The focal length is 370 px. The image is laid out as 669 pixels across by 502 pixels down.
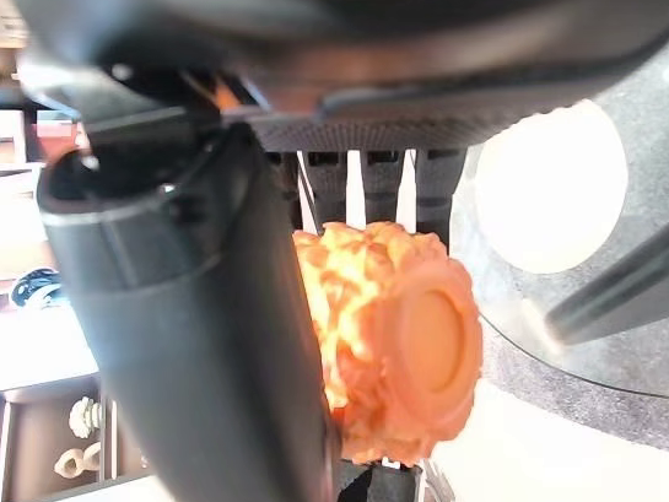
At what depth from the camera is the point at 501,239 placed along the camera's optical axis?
449 mm

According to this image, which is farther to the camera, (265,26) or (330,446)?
(330,446)

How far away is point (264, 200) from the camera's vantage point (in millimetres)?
64

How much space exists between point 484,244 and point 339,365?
46.0cm

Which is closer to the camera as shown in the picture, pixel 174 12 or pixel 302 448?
pixel 174 12

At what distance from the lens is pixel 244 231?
0.061 metres

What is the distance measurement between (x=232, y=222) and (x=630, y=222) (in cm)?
38.9

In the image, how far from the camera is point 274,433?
0.071 metres

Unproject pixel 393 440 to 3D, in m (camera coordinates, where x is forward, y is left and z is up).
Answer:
(0.091, -0.014, -0.047)

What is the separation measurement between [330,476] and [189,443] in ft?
0.115

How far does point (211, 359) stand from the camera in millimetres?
62

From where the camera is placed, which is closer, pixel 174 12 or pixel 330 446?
pixel 174 12

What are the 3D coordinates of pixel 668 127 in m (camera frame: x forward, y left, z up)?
(0.291, -0.269, 0.100)

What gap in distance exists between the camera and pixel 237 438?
6.8 cm

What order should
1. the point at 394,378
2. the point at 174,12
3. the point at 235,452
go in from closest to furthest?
the point at 174,12, the point at 235,452, the point at 394,378

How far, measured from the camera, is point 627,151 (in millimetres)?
321

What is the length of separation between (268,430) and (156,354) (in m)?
0.026

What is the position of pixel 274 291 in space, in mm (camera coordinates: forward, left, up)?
(67, 11, -7)

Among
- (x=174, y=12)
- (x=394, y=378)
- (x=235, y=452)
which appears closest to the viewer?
(x=174, y=12)

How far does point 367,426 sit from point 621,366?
38.6cm

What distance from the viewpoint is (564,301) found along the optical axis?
40.2 centimetres

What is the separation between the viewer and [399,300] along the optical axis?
4.04 inches

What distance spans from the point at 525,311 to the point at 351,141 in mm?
454
